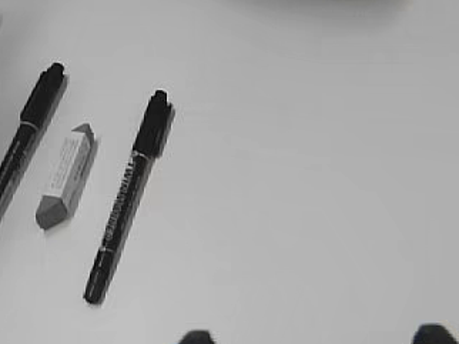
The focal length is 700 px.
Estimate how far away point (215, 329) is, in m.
0.351
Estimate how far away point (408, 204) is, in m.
0.397
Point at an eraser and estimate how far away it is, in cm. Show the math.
Pixel: (57, 206)
Edge pixels: (49, 228), (89, 126)
Size in pixels = sqrt((89 - 49)**2 + (228 - 126)**2) = 110 px
Real size ~ 6.3 cm
Depth = focal length * real size / size in pixels = 700 * 6.3 / 110 = 40.1 cm
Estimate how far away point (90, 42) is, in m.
0.447
